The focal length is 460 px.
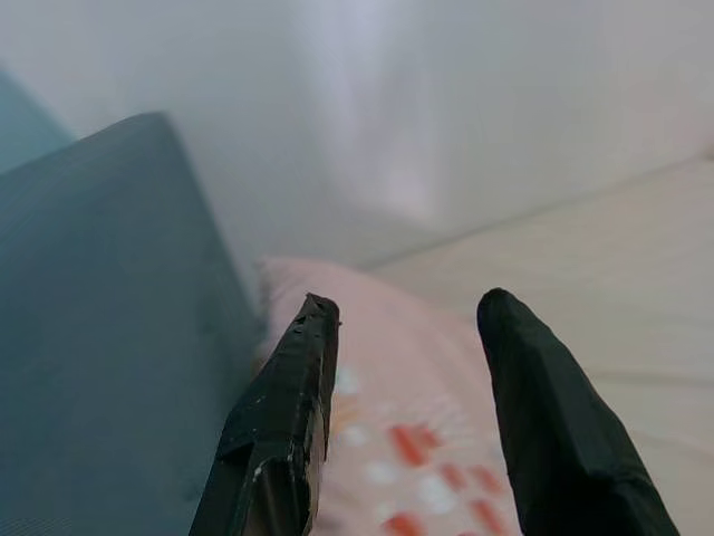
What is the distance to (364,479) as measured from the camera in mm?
309

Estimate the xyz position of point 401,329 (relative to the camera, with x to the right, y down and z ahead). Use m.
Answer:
(0.043, 0.067, 0.491)

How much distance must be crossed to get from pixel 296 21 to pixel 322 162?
246 millimetres

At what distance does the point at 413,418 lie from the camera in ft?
1.243

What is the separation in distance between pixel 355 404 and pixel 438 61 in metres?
0.720

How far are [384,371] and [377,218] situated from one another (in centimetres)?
55.5

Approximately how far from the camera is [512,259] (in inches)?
34.50

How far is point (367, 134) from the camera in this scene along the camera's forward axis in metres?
0.875

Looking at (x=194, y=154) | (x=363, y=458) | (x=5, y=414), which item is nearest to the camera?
(x=5, y=414)

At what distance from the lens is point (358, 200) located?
0.913 meters

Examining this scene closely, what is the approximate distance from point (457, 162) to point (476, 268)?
230 millimetres

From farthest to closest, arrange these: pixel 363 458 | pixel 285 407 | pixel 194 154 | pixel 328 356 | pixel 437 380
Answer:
pixel 194 154 > pixel 437 380 > pixel 363 458 > pixel 328 356 > pixel 285 407

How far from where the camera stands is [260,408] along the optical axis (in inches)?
2.70

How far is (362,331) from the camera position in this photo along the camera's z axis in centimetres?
46.2

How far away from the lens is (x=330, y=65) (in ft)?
2.690

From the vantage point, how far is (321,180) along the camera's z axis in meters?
0.881

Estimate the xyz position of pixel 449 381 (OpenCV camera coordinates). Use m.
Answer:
(0.089, 0.115, 0.460)

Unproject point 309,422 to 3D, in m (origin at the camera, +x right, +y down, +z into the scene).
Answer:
(-0.008, 0.024, 0.069)

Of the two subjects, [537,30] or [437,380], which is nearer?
[437,380]

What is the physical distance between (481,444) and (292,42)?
28.14 inches

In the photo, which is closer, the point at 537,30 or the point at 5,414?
the point at 5,414

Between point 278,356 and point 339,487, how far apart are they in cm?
25.7

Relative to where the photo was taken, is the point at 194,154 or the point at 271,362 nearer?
the point at 271,362
